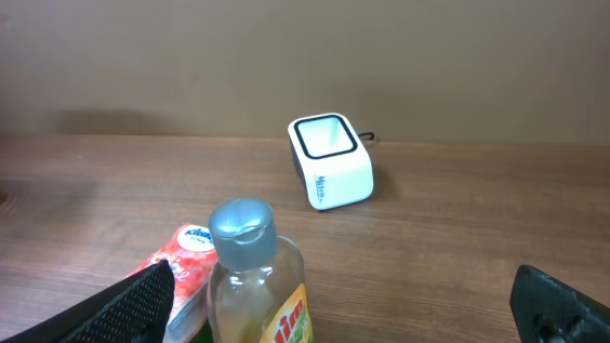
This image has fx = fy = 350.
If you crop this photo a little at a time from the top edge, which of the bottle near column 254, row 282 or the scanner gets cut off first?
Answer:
the scanner
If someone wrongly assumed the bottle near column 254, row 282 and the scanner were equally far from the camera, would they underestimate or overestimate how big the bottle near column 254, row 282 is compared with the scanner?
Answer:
overestimate
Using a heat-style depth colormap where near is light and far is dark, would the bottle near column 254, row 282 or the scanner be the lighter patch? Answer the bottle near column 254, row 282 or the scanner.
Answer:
the bottle
